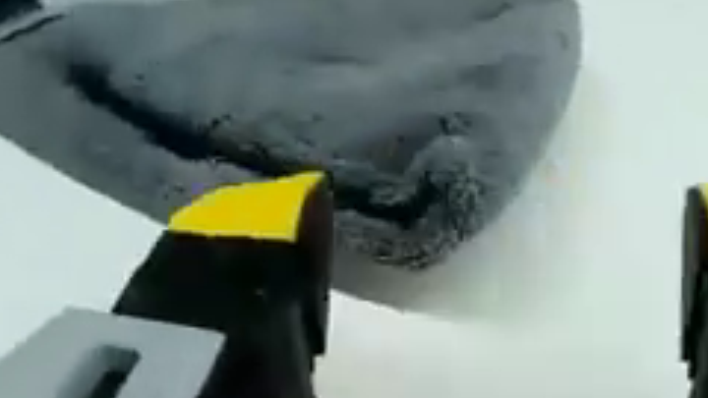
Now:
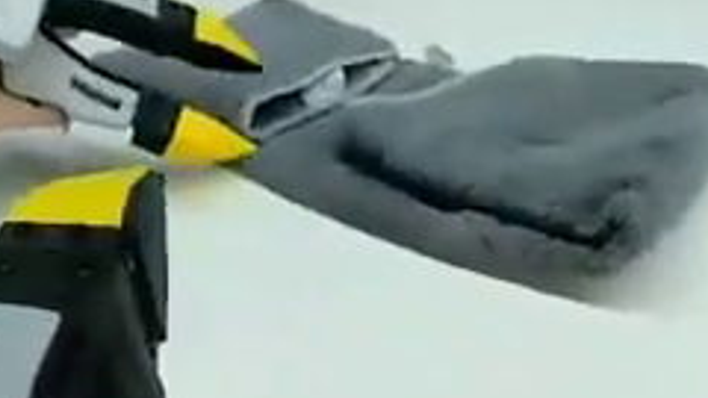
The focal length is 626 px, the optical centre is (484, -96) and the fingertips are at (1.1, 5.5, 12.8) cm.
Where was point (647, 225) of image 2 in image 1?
[482, 187]
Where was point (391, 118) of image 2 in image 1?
[130, 22]
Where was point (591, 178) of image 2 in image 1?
[399, 115]
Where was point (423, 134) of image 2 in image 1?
[173, 45]
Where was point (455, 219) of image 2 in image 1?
[197, 169]
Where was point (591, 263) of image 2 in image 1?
[398, 248]
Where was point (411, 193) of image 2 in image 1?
[143, 127]
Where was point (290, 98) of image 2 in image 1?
out of view
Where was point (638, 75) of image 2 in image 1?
out of view
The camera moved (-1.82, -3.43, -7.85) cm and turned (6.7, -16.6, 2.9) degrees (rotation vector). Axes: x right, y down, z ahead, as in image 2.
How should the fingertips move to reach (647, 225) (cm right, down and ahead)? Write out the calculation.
Match in image 1: (482, 187)
Lens distortion: too large to triangulate
Depth by eye: about 20.3 cm
Right of the camera: about 6.0 cm
Down from the camera: about 11.8 cm
Offset = (right, down, depth) - fingertips = (6.0, 11.8, 20.3) - (1.1, 5.5, 12.8) = (4.9, 6.3, 7.5) cm
Between the fingers? no
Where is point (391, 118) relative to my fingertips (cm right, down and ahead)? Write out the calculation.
Match in image 1: (130, 22)
Lens distortion: too large to triangulate
Depth by eye: about 29.2 cm
Right of the camera: about -4.6 cm
Down from the camera: about 10.5 cm
Offset = (right, down, depth) - fingertips = (-4.6, 10.5, 29.2) - (1.1, 5.5, 12.8) = (-5.7, 5.0, 16.4) cm
Between the fingers? no
